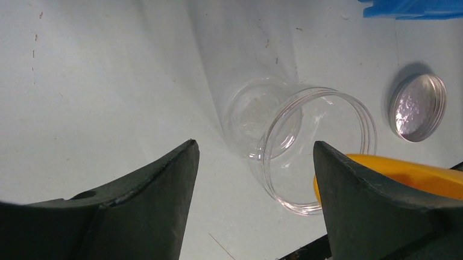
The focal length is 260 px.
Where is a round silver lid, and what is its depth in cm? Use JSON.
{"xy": [418, 102], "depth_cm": 32.2}
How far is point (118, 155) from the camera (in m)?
0.210
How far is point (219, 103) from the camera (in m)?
0.232
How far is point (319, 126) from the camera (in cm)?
27.8
